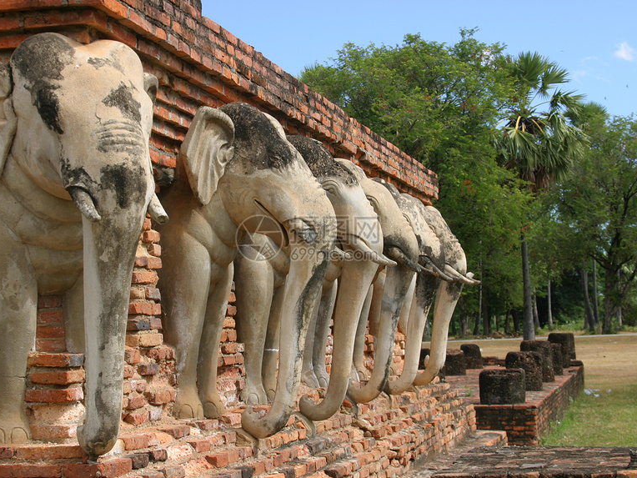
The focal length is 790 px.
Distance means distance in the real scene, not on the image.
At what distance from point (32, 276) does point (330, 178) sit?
2319 mm

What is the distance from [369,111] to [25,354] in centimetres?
1746

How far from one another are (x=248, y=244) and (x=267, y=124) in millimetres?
983

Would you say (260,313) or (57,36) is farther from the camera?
(260,313)

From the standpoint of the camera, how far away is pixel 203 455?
4.19 m

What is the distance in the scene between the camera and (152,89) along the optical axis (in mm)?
4032

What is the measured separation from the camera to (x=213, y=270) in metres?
4.77

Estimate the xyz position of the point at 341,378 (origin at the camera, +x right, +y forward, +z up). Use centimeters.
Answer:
(15, 520, -91)

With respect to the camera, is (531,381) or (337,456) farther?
(531,381)

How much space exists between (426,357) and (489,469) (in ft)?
5.26

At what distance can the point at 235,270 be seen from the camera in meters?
5.44

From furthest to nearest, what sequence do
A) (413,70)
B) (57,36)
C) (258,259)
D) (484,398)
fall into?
(413,70), (484,398), (258,259), (57,36)

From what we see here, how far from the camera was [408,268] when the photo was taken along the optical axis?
6.49 metres

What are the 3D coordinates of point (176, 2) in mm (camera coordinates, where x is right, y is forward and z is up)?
(-866, 4813, 1437)

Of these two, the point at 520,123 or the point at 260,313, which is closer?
the point at 260,313

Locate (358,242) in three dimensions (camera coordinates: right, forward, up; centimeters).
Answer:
(27, 542, -2)

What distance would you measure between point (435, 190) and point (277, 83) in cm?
506

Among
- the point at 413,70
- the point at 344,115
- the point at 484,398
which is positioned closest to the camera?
the point at 344,115

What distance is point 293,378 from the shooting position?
4405mm

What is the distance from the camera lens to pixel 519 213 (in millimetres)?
19946

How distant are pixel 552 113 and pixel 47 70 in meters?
22.8

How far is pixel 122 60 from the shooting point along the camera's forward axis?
12.0ft

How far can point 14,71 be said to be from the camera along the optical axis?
3509 mm
